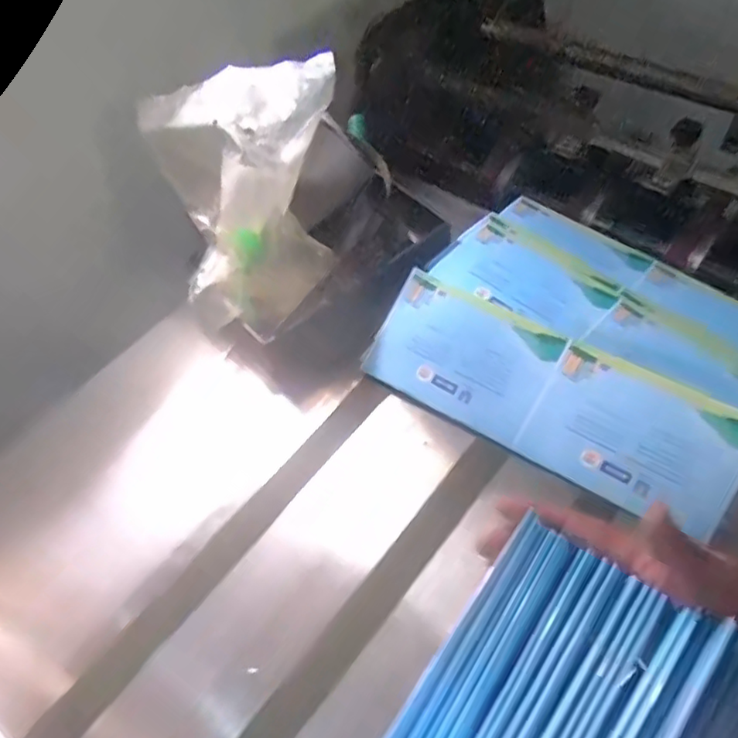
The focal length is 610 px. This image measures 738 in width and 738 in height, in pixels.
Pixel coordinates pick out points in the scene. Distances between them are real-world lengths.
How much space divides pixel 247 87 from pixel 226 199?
0.396 ft

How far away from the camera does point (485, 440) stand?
19.97 inches

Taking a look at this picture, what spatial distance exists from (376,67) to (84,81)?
1.078 feet

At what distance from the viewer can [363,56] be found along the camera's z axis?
2.267 ft

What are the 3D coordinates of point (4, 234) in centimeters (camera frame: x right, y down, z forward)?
(-39.0, -14.4, 64.8)

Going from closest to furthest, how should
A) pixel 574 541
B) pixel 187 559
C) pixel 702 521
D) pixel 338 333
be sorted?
pixel 574 541 < pixel 702 521 < pixel 187 559 < pixel 338 333

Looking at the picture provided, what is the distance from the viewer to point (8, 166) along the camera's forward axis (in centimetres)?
64.1

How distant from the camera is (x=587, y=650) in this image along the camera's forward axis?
305 mm

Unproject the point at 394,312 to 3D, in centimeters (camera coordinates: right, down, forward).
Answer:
(2.4, -5.2, 55.7)

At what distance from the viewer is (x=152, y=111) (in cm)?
57.6

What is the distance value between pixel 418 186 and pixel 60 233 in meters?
0.406

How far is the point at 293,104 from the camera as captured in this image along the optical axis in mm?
541

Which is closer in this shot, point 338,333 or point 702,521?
point 702,521

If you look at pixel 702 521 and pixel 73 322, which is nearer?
pixel 702 521

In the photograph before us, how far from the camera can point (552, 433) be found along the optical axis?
1.608 ft

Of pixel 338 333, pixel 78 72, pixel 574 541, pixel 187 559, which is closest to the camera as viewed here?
pixel 574 541

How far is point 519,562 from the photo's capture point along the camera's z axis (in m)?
0.335

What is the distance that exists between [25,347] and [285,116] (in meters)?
0.409

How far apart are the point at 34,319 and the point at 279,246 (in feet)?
1.112

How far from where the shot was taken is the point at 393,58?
0.672 metres

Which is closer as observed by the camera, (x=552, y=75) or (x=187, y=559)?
(x=187, y=559)

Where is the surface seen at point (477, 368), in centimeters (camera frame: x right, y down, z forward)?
(9.4, 0.0, 52.4)

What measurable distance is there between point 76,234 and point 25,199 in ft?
0.193
